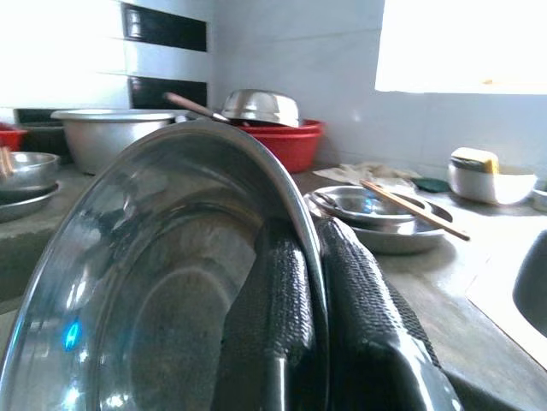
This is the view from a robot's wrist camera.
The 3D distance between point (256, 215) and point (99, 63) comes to 981 millimeters.
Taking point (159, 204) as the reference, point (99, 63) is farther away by 758 millimeters.
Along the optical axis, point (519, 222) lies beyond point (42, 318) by 353 millimeters.
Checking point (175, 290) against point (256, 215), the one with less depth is point (256, 215).
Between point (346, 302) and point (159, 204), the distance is 118 millimeters.
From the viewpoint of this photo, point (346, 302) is 63 millimeters away.
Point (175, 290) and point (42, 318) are 63 millimeters apart.
